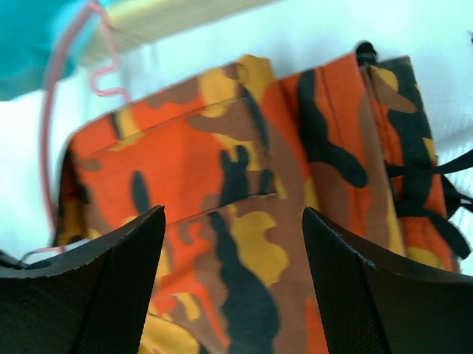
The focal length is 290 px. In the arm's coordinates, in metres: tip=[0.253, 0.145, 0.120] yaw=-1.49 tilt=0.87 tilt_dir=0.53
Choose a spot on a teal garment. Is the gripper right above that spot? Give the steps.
Teal garment: at (32, 23)
Going straight down, the gripper lands at: (269, 195)
Offset right in the picture ≈ -0.218 m
Offset up in the picture ≈ 0.142 m
Picture right, in the arm's axes = (cos(yaw), sin(yaw)) = (cos(-1.49), sin(-1.49)) = (0.081, -0.997)
Picture up, in the arm's axes = (-sin(yaw), cos(yaw)) = (0.997, 0.081)
Move = offset right × picture right + offset up × picture up = -0.218 × (0.081, -0.997) + 0.142 × (0.997, 0.081) = (0.124, 0.229) m
Target = tip + move = (0.253, 0.145) + (0.124, 0.229) = (0.377, 0.374) m
Distance to move = √(0.124² + 0.229²) = 0.260 m
Lined up (within 0.02 m)? 0.260 ≥ 0.02, so no
